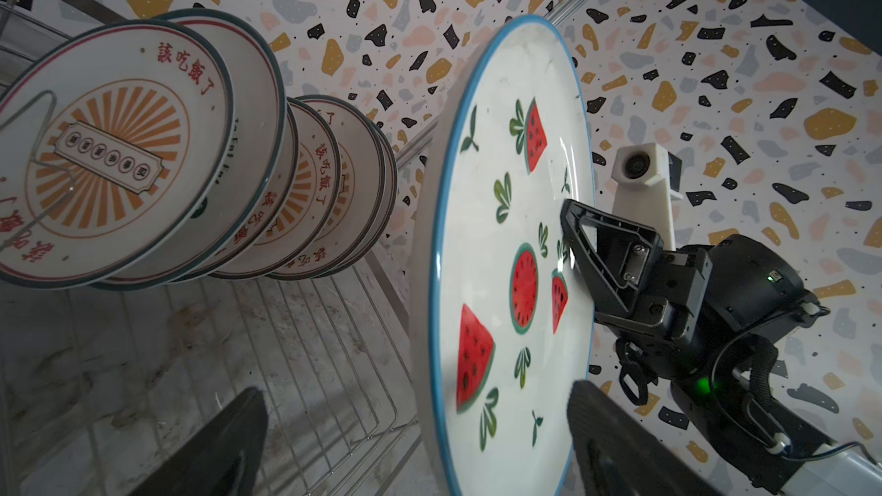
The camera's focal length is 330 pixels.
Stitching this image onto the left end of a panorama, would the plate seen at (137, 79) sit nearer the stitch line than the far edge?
no
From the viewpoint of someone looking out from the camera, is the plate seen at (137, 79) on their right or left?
left
